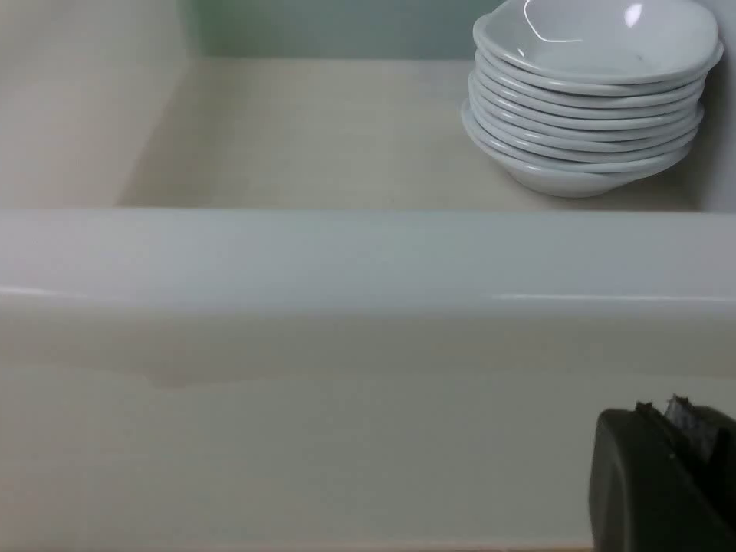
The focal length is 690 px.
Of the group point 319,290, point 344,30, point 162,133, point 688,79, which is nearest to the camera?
point 319,290

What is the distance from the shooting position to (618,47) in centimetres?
41.7

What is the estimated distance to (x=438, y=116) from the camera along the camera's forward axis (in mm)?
512

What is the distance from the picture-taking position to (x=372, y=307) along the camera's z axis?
0.428ft

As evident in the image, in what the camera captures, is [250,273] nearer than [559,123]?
Yes

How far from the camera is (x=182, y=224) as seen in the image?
5.52 inches

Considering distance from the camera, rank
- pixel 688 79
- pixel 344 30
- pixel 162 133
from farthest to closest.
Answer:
pixel 344 30
pixel 162 133
pixel 688 79

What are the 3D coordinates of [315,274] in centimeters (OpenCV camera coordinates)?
(-1.0, 0.0, 13.2)

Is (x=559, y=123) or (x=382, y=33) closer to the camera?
(x=559, y=123)

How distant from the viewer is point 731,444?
3.70 inches

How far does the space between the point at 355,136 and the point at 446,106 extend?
0.087 meters

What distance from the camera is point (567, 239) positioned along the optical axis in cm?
13.6

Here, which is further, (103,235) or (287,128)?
(287,128)

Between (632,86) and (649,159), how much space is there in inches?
1.85

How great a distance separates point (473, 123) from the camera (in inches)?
16.60

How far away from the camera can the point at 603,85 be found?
1.151 ft

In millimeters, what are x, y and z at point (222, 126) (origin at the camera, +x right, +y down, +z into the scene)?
(-101, -104, 489)

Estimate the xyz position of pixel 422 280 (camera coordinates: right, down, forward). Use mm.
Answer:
(10, 1, 131)

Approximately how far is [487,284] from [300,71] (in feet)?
1.583

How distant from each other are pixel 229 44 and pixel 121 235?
0.490 metres

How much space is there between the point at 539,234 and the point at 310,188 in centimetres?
30.1

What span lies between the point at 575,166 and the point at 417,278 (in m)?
0.275

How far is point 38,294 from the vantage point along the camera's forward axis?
0.431ft
